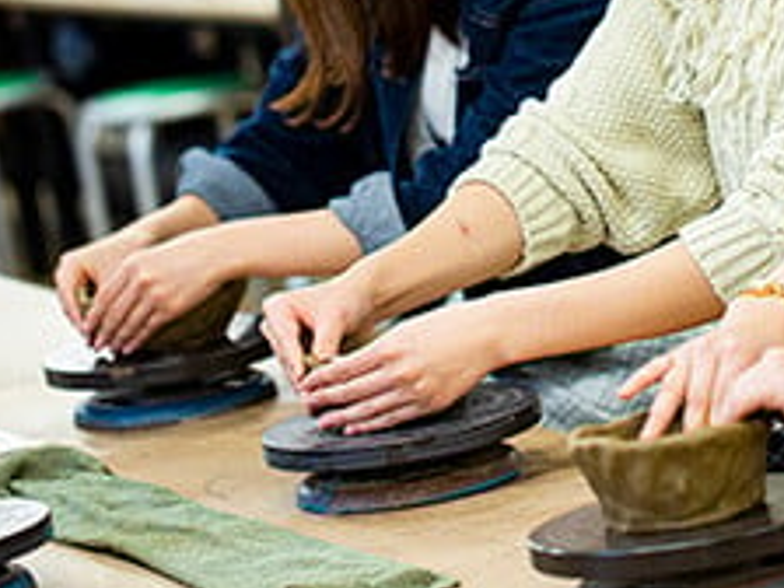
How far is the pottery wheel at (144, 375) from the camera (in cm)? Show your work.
Edge pixels: (50, 387), (268, 347)
Physical span ≈ 19.9 cm
Apparent span = sqrt((268 - 50)^2 + (387 - 347)^2) = 222 px
Focal length ≈ 2810 px
Depth = focal length * physical span / apparent span = 2810 * 19.9 / 222 = 251.9 cm
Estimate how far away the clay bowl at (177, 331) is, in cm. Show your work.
Edge pixels: (118, 357), (241, 280)
Physical span ≈ 13.5 cm
Apparent span = sqrt((241 - 118)^2 + (357 - 280)^2) = 145 px
Depth = focal length * physical span / apparent span = 2810 * 13.5 / 145 = 261.6 cm
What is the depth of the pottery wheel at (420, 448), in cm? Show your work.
Edge pixels: (265, 462), (540, 413)
Physical span ≈ 21.0 cm
Apparent span = sqrt((540 - 265)^2 + (462 - 413)^2) = 279 px
Depth = focal length * physical span / apparent span = 2810 * 21.0 / 279 = 211.5 cm
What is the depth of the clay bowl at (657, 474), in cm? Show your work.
Edge pixels: (571, 460), (767, 460)
Physical span ≈ 11.9 cm
Apparent span = 767 - 571 = 196 px
Depth = focal length * physical span / apparent span = 2810 * 11.9 / 196 = 170.6 cm
